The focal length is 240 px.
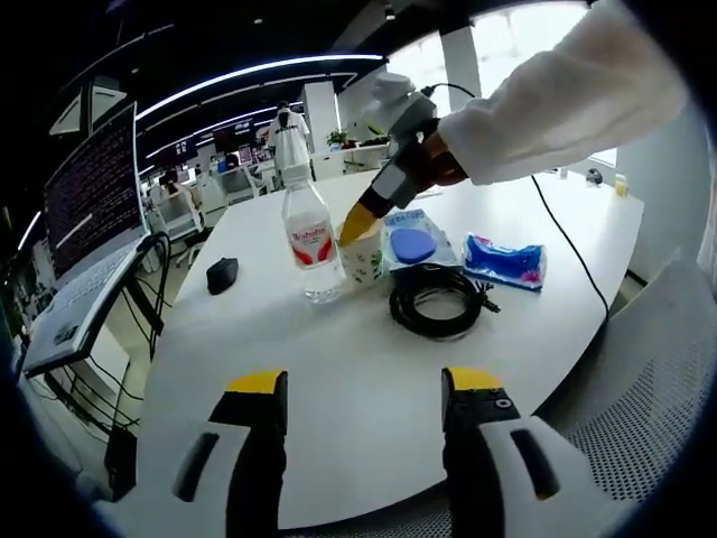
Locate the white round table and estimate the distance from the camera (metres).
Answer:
(335, 371), 0.218 metres

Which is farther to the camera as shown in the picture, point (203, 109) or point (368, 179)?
point (203, 109)

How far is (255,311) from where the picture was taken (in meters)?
0.310

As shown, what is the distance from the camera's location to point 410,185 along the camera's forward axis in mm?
216

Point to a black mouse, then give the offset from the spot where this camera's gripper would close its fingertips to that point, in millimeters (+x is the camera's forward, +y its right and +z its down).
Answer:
[222, 275], offset (239, -250, -37)

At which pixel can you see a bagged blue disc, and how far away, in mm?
(413, 241), 405 mm

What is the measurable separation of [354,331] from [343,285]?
0.307 feet

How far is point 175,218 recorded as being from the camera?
2.010 meters

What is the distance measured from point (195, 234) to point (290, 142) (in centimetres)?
164.1

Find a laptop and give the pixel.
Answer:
(77, 303)

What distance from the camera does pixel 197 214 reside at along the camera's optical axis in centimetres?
223.0

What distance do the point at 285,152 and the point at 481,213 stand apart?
2.570m

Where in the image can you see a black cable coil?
[435, 300]

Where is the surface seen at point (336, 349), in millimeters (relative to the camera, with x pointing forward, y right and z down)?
(242, -31, 88)

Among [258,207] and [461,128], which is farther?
[258,207]

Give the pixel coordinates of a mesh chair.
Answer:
(651, 392)

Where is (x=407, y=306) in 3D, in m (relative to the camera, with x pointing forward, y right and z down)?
(0.267, 0.049, 0.045)

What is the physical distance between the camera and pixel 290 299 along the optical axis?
32.5 cm

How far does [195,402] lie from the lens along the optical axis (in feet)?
0.587

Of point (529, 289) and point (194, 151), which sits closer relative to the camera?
point (529, 289)

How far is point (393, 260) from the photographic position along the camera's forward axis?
1.198 feet

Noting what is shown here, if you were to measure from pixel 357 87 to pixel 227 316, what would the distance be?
6413mm

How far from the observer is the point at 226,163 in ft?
7.163
